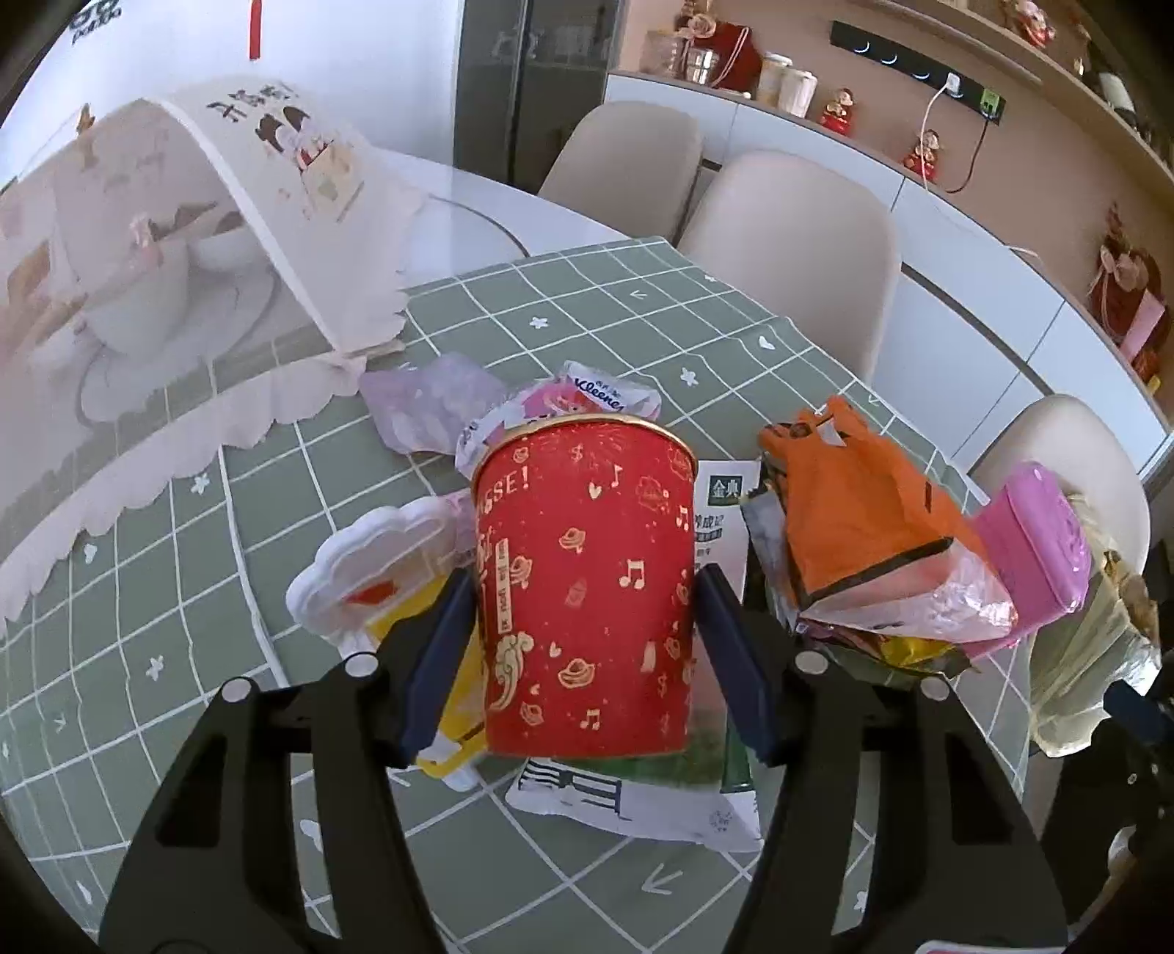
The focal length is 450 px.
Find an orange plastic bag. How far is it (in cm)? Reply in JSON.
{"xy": [858, 507], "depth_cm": 13.3}
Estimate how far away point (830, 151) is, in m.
0.664
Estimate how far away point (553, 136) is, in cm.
116.5
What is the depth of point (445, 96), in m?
1.304
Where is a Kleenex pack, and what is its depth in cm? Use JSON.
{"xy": [601, 390], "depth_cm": 23.2}
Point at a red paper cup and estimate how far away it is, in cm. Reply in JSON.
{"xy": [587, 588], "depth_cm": 9.9}
